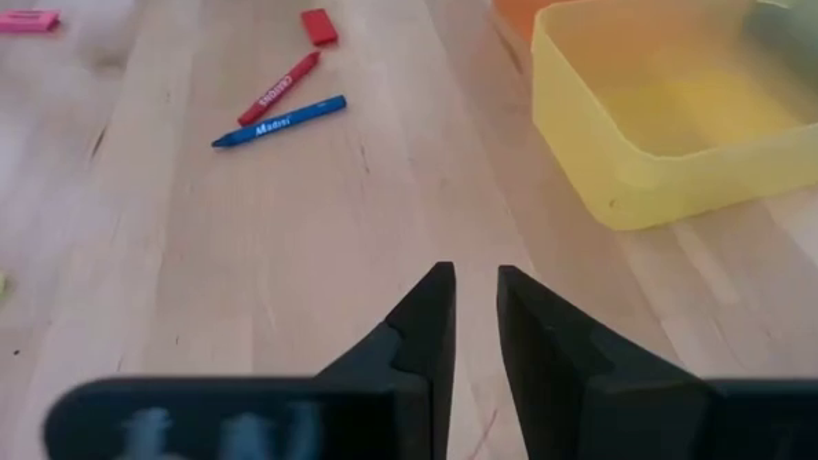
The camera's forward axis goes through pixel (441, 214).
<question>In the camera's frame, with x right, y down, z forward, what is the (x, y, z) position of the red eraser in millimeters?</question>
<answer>(-96, -148, 353)</answer>
